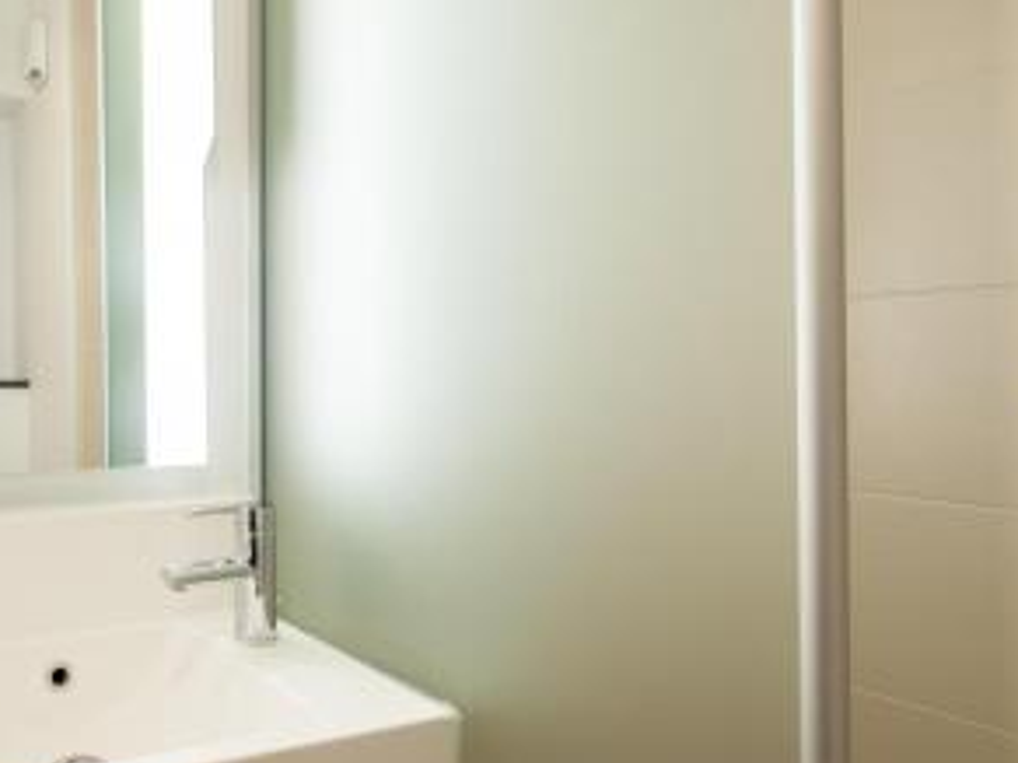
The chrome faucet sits 1.2 metres from the camera.
